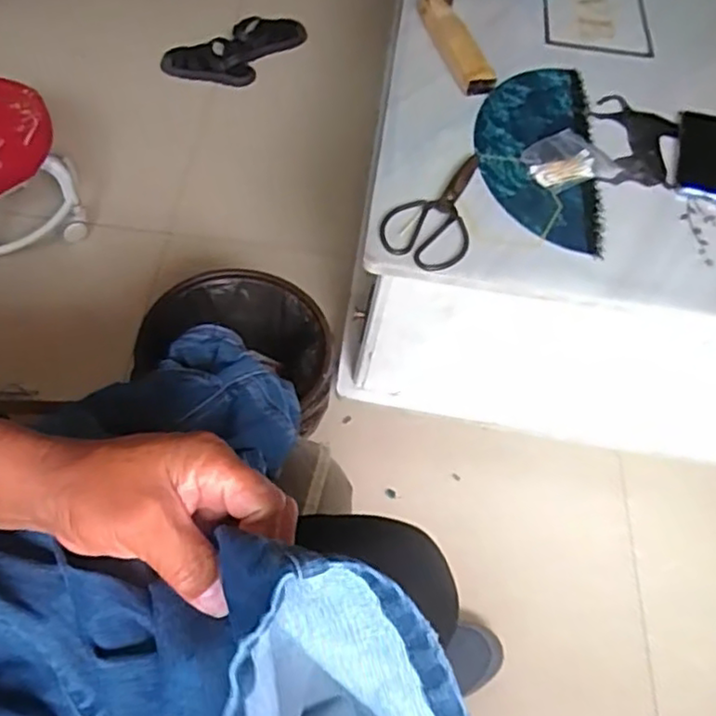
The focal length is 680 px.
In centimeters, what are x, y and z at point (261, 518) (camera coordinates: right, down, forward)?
(-5.0, 7.9, 33.1)

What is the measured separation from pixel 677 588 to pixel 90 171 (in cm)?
154.3

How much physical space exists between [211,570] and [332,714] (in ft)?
0.445

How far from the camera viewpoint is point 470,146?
0.902 m

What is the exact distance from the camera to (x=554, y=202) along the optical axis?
0.856 meters

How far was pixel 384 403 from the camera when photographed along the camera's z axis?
1031mm

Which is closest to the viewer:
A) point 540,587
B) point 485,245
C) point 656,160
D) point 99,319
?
point 485,245

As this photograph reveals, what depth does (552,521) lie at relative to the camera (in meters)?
1.074

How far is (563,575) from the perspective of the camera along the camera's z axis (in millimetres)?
1044

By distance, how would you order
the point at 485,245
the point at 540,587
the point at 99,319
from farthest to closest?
1. the point at 99,319
2. the point at 540,587
3. the point at 485,245

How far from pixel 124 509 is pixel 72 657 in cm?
9.7

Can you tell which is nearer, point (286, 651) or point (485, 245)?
point (286, 651)

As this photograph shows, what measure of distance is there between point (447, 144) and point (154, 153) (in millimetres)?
1025

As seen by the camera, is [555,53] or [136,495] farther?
[555,53]

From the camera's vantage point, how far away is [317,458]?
627 millimetres

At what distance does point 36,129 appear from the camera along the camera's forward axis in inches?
41.05

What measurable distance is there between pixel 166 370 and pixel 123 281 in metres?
0.806

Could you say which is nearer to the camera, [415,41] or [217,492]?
[217,492]

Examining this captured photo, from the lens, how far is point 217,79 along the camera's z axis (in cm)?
155.6

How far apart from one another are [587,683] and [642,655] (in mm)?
88

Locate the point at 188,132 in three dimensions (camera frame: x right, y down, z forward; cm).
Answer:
(-43.7, -56.8, 166.8)

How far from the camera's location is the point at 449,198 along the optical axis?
0.823 metres

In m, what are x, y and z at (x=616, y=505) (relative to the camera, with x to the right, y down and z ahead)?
(0.383, 0.225, 1.090)
